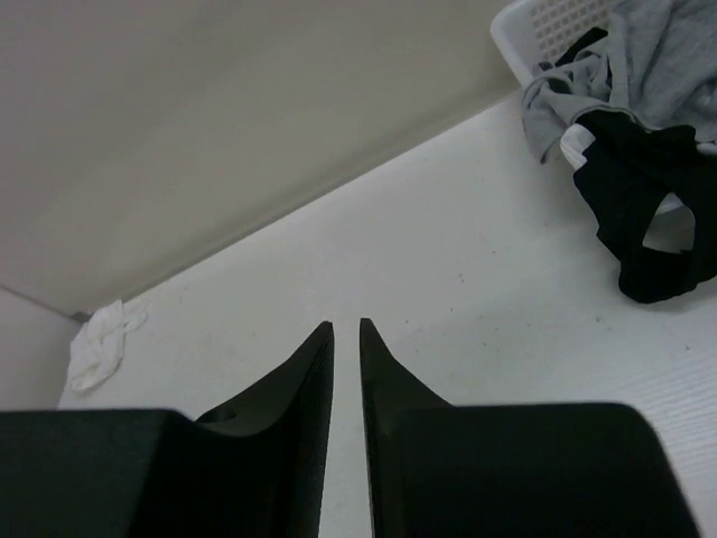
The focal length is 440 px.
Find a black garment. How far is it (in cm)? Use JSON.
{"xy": [635, 167], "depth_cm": 32.0}
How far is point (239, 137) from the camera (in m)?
0.630
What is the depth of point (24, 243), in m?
0.761
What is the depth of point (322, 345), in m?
0.120
